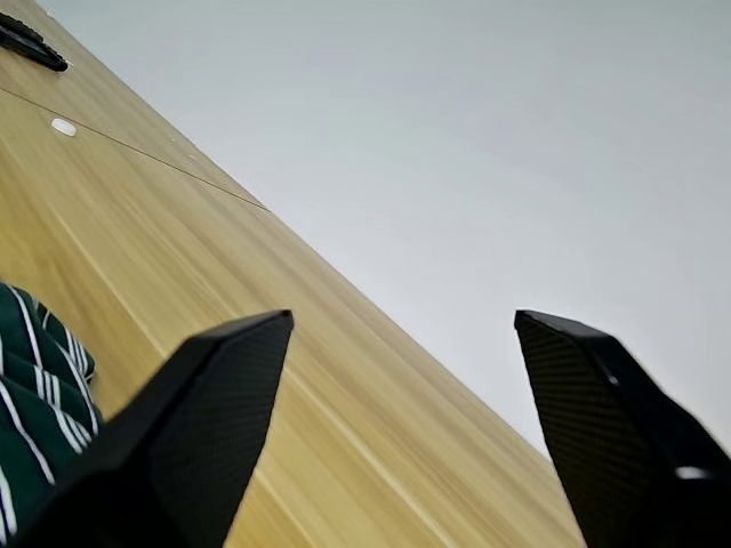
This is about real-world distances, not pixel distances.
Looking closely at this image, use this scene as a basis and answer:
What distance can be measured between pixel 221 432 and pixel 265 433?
2.2 centimetres

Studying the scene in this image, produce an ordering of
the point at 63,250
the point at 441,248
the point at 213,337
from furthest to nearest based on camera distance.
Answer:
the point at 441,248 > the point at 63,250 > the point at 213,337

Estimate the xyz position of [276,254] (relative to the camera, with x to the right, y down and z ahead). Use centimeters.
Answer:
(-17.8, -7.3, 64.7)

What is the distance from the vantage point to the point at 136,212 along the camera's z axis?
1.404 ft

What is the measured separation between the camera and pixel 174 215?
0.49 meters

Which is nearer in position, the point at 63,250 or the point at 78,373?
the point at 78,373

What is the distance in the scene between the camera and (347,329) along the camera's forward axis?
1.913ft

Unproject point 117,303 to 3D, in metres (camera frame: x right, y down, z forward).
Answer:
(-0.217, 0.008, 0.295)

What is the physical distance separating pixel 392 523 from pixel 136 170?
1.892 feet

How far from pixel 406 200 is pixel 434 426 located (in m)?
0.41

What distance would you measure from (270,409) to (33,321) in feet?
0.61

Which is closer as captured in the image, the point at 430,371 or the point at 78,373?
the point at 78,373

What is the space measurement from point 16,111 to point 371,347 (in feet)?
1.86

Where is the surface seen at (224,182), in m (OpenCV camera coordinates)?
(-0.321, -0.241, 0.753)

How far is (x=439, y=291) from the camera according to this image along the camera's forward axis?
0.65 meters

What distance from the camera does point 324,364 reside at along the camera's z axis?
1.428 feet

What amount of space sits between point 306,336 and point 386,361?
16.8 centimetres

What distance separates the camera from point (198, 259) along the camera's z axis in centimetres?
43.8

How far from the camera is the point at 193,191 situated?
24.81 inches

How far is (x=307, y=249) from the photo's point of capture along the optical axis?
751 mm

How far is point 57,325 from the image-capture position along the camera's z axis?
20.9 centimetres

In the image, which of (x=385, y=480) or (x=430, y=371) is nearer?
(x=385, y=480)

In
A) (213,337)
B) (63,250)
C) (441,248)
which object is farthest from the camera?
(441,248)
